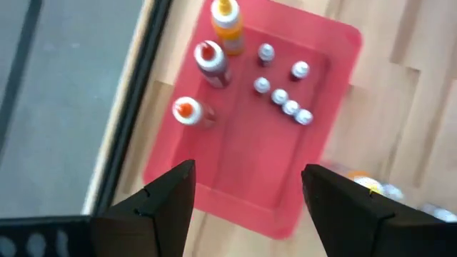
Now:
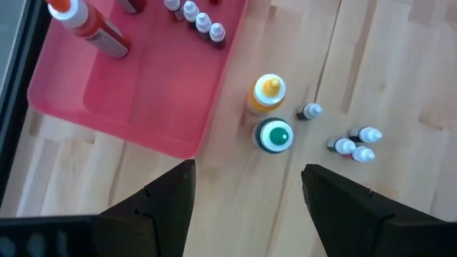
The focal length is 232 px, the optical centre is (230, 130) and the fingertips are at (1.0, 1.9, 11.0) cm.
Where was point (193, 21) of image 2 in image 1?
[281, 104]
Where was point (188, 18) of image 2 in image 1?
[277, 102]
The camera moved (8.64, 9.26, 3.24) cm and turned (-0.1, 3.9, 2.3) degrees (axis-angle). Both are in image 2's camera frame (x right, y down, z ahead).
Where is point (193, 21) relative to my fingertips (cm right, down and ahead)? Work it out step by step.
Same point in image 1: (281, 104)
Lens distortion: small
Corrected for the turn = (281, 104) rotated by (0.1, -3.9, -2.3) degrees = (264, 102)
Parallax in y = 102 - 21 = 81 px
Pixels from centre = 102 - 130 = -28 px
Depth = (focal length * move down - pixels from centre * move ahead) / parallax = (232 * 9.26 - (-28) * 3.24) / 81 = (2148.32 - (-90.72)) / 81 = 2239.04 / 81 = 27.6 cm
Right of the camera: about -4.4 cm
Down from the camera: about -13.2 cm
Offset = (right, down, depth) - fingertips = (-4.4, -13.2, 27.6) - (1.0, 1.9, 11.0) = (-5.4, -15.1, 16.6) cm
Would closing now pinch that exact spot? no
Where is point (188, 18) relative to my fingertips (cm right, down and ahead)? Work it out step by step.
Same point in image 1: (277, 102)
Lens distortion: small
Corrected for the turn = (277, 102) rotated by (0.1, -3.9, -2.3) degrees = (260, 100)
Parallax in y = 100 - 18 = 82 px
Pixels from centre = 100 - 130 = -30 px
Depth = (focal length * move down - pixels from centre * move ahead) / parallax = (232 * 9.26 - (-30) * 3.24) / 82 = (2148.32 - (-97.2)) / 82 = 2245.52 / 82 = 27.4 cm
Right of the camera: about -5.0 cm
Down from the camera: about -13.4 cm
Offset = (right, down, depth) - fingertips = (-5.0, -13.4, 27.4) - (1.0, 1.9, 11.0) = (-6.0, -15.3, 16.4) cm
Would closing now pinch that exact spot? no
